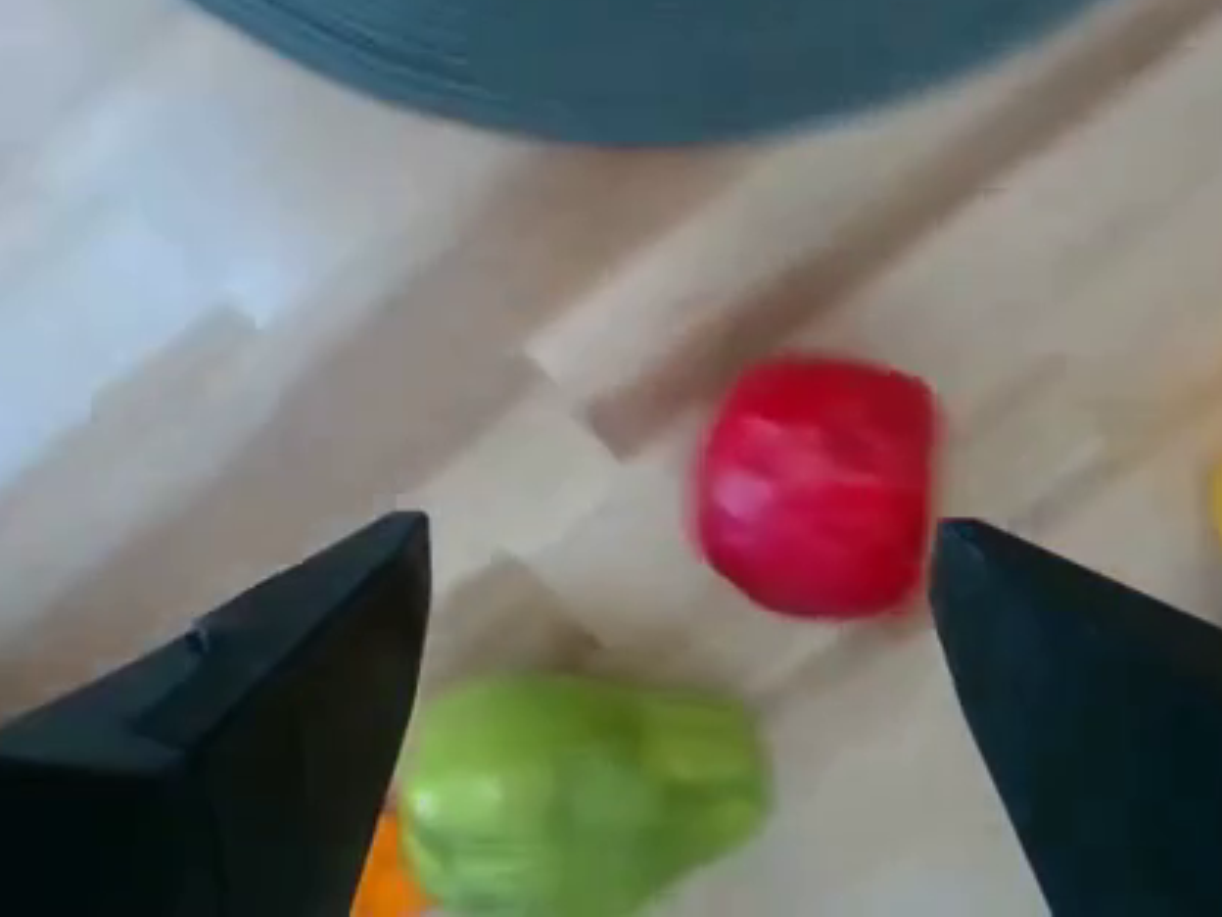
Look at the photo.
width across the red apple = 5 centimetres
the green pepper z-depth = 24 centimetres
